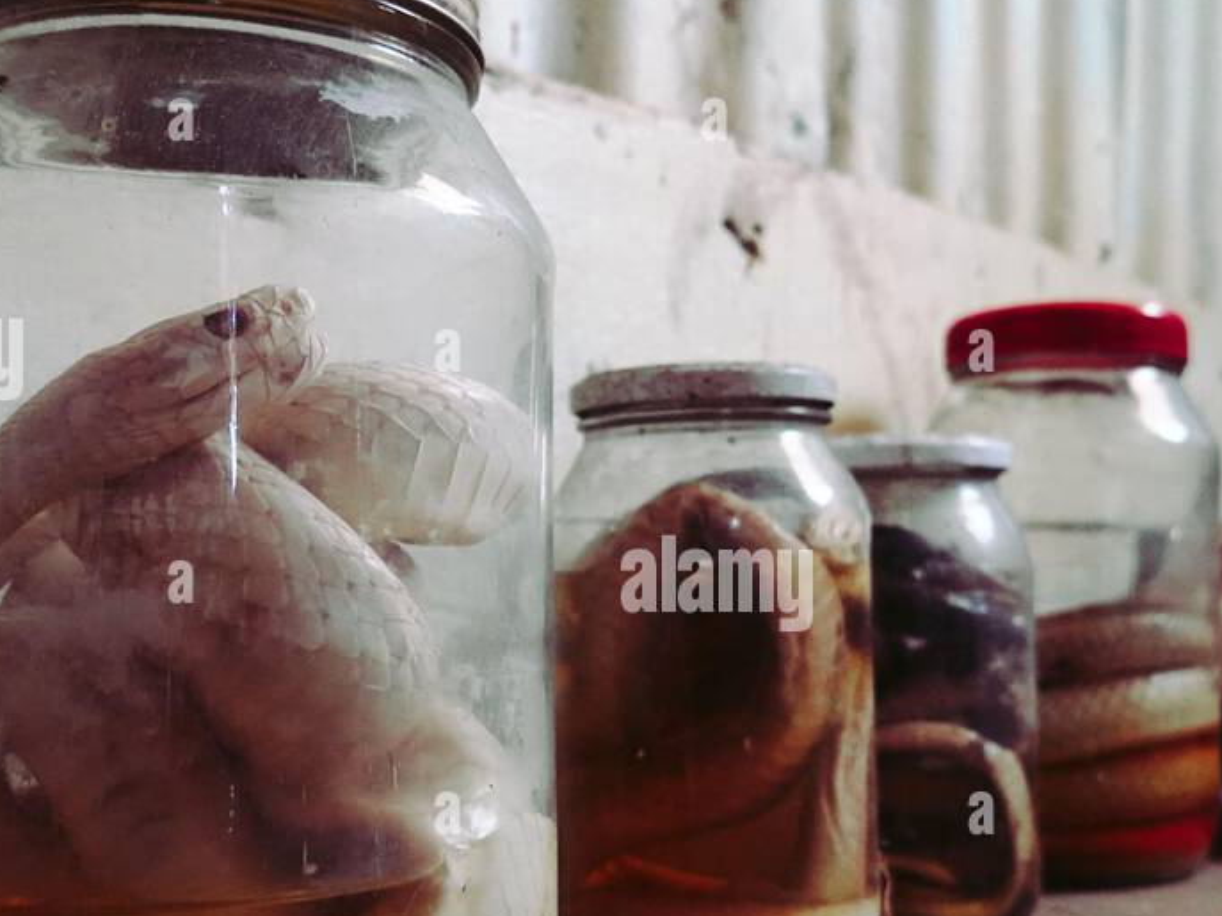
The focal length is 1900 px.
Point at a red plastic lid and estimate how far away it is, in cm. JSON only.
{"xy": [1069, 337], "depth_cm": 72.9}
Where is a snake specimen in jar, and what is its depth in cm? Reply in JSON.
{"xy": [228, 691], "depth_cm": 32.2}
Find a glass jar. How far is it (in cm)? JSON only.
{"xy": [194, 591], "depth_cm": 32.1}
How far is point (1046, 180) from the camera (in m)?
0.989
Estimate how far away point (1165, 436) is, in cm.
77.6
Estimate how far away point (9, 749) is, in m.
0.322
